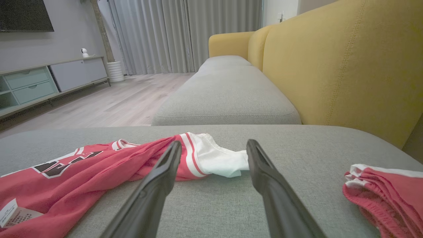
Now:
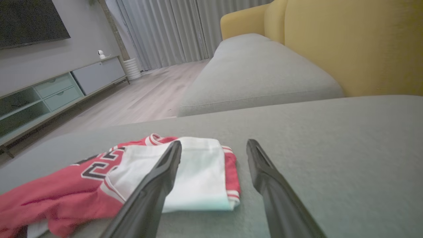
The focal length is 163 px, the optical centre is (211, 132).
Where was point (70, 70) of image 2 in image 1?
[48, 64]
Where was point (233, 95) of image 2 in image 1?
[206, 111]
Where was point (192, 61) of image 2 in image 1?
[178, 72]
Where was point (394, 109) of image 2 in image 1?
[328, 138]
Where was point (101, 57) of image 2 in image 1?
[84, 55]
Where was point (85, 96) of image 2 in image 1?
[60, 92]
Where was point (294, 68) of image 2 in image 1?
[263, 94]
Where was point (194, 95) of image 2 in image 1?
[170, 106]
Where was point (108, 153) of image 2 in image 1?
[73, 153]
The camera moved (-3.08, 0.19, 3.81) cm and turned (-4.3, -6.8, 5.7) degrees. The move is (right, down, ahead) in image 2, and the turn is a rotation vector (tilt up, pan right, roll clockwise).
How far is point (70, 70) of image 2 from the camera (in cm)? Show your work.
Match in image 1: (48, 64)
Lens distortion: too large to triangulate
Depth by eye ≈ 187.8 cm
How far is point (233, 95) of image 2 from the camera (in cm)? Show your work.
Match in image 1: (206, 111)
Lens distortion: small
With the camera's turn undone = (206, 111) rotated by (4.3, 6.8, -5.7) degrees = (223, 98)
Shift in x = 223 − 233 = -10 px
Pixels from centre = 223 − 211 = 12 px
Depth = (focal length × move right − pixels from centre × move ahead) / shift = (163 × (-3.08) − 12 × 3.81) / (-10) = (-502.04 − 45.72) / (-10) = -547.76 / (-10) = 54.8 cm
